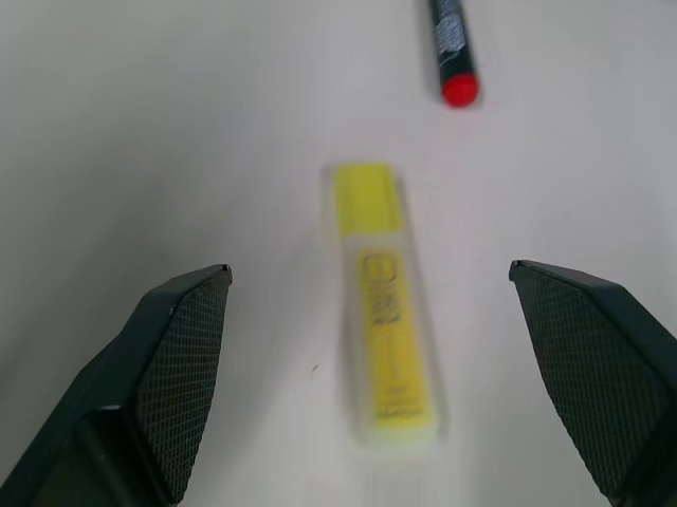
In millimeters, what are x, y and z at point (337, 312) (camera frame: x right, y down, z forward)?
(2, 24, 168)

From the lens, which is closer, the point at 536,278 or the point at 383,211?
the point at 536,278

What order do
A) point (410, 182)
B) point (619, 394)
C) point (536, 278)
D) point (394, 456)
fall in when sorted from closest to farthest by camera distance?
point (619, 394)
point (536, 278)
point (394, 456)
point (410, 182)

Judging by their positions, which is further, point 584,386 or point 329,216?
point 329,216

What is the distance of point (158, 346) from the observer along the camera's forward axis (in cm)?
6.3

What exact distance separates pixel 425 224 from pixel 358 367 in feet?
0.233

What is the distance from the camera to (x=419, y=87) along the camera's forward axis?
22.4 centimetres

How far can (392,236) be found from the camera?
182 millimetres

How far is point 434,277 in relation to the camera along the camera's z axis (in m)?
0.175

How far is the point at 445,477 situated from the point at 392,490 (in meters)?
0.018

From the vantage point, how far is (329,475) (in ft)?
0.458

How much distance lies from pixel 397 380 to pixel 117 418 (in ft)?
0.362

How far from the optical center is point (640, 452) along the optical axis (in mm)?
61

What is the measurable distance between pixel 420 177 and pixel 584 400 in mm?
140

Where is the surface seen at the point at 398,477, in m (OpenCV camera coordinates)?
(0.022, 0.076, 0.141)

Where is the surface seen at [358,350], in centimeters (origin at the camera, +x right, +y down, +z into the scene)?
(1.0, 3.7, 15.9)

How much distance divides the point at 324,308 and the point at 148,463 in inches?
4.36

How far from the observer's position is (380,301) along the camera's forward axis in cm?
16.4

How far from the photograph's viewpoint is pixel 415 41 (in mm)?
240

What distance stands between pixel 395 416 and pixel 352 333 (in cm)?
3.4

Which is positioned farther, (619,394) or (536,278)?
(536,278)

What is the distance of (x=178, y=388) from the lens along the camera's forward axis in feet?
0.223

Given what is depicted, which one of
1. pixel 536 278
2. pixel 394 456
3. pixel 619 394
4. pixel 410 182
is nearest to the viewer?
pixel 619 394
